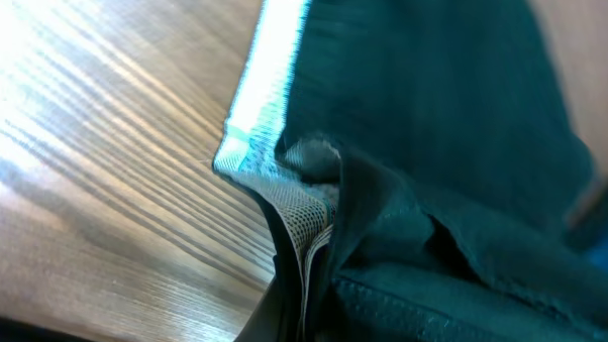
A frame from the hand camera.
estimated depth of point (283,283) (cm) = 8.2
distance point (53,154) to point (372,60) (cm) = 26.3
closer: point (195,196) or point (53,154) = point (53,154)
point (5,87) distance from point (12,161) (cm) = 4.9
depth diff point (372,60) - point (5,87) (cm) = 9.5
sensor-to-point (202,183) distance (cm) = 27.3
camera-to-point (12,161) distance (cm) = 21.7
